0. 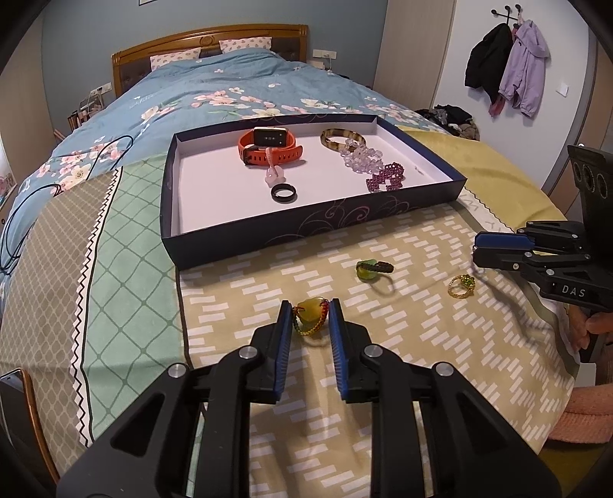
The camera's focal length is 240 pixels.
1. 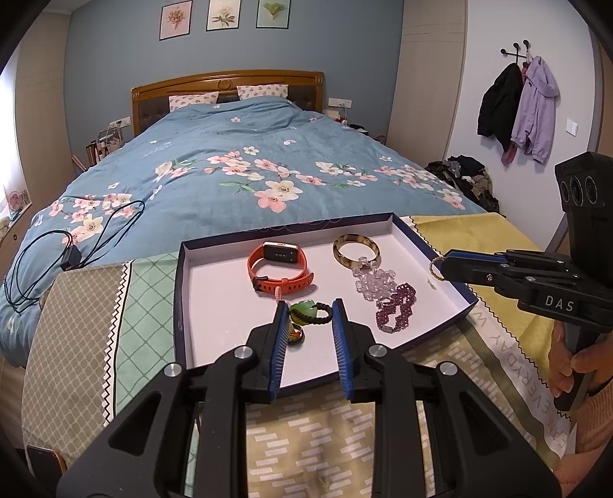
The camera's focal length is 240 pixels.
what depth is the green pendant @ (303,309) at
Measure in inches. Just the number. 4.8
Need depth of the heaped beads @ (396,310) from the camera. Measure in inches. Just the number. 9.3
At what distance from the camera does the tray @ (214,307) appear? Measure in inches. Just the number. 8.7
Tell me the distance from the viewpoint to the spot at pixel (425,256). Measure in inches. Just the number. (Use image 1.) 11.4
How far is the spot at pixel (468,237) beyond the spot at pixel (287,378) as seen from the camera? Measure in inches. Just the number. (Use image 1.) 7.6
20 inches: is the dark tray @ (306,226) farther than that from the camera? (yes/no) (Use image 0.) no
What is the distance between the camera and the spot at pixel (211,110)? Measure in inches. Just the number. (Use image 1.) 57.8
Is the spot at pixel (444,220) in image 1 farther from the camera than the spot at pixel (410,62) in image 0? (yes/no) no
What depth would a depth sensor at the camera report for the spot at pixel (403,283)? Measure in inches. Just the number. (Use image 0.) 6.2
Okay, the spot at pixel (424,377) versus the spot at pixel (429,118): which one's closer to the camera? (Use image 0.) spot at pixel (424,377)
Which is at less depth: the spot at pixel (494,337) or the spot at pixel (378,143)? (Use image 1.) spot at pixel (494,337)
